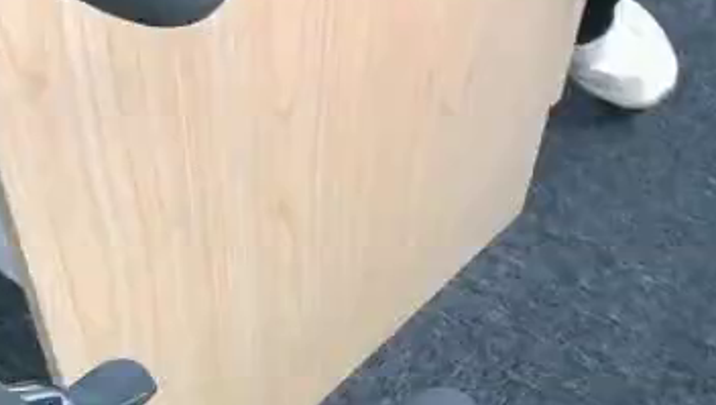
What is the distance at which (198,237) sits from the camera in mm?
564

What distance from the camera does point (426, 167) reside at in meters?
0.796

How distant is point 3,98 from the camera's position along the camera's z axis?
38.2cm

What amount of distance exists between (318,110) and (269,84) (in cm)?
7.0

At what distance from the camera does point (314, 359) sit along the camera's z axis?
2.686 feet

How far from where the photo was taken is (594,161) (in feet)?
3.872

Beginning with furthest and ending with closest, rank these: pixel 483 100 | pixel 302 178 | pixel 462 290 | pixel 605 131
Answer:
pixel 605 131
pixel 462 290
pixel 483 100
pixel 302 178

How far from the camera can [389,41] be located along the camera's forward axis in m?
0.632

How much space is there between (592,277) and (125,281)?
0.648 metres

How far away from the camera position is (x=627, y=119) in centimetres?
125.3

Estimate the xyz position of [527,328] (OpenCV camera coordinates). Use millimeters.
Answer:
(178, 134, 973)

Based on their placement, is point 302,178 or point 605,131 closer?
point 302,178

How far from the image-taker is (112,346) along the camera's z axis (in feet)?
1.806

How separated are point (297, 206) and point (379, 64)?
119mm

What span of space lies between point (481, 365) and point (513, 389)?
40 millimetres

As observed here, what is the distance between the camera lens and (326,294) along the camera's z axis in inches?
30.24

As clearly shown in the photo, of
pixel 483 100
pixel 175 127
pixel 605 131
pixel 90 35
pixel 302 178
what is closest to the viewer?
pixel 90 35

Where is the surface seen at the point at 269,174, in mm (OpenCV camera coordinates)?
(-61, -20, 596)

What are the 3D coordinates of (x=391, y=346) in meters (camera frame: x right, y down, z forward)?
(0.032, 0.151, 0.938)

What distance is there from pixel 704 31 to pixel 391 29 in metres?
0.962

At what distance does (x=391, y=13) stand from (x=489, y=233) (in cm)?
47.1

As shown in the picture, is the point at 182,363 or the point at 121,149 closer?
the point at 121,149

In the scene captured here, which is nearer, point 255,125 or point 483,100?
point 255,125
